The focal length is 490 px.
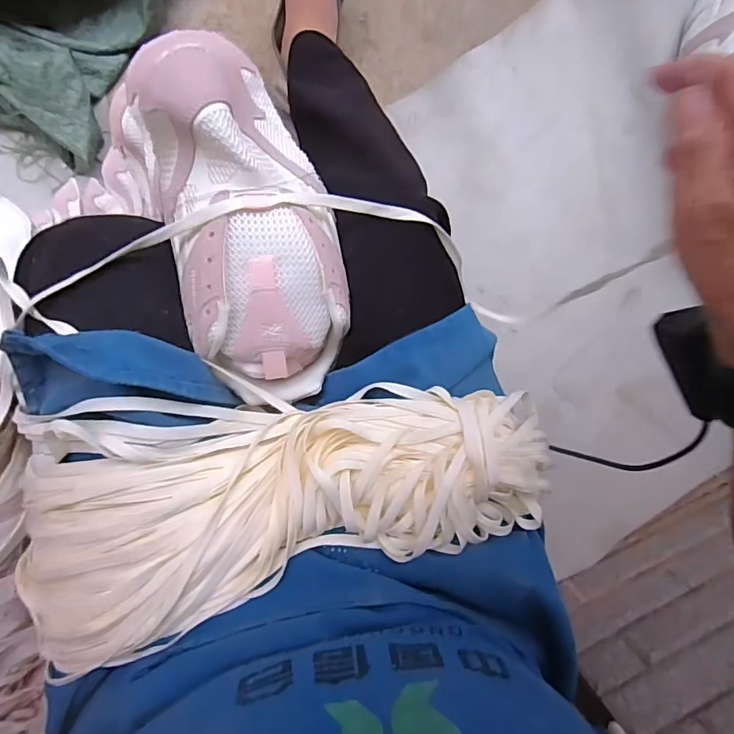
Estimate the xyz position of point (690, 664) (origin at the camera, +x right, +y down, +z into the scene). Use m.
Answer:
(0.385, 0.354, 0.575)

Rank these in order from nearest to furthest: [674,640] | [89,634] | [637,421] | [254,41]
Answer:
1. [89,634]
2. [674,640]
3. [254,41]
4. [637,421]

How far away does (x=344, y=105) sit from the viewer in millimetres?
488

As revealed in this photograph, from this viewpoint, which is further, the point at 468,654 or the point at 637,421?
the point at 637,421

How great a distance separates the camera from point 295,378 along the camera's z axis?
38.4 cm

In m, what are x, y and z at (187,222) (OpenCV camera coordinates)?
(-0.116, -0.093, 0.324)

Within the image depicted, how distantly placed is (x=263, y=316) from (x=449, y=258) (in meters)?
0.150

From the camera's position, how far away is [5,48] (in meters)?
0.564

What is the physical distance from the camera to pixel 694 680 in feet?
1.825

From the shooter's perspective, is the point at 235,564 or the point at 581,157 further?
the point at 581,157

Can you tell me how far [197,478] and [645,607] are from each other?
2.083 ft

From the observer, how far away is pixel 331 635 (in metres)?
0.294

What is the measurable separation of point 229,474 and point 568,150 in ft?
2.263

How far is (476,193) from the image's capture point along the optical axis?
0.735 m

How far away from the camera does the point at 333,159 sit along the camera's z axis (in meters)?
0.444

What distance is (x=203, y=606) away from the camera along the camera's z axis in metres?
0.331

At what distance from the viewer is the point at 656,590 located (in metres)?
0.671

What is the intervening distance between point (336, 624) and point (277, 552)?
62 millimetres

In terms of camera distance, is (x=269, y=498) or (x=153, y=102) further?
(x=269, y=498)

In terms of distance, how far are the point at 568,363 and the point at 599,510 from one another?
241mm

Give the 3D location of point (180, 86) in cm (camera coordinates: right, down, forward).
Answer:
(-10.6, -16.0, 28.6)

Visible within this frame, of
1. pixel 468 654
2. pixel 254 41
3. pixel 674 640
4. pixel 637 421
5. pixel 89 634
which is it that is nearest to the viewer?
pixel 468 654

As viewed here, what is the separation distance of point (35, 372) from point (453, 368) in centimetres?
28.1
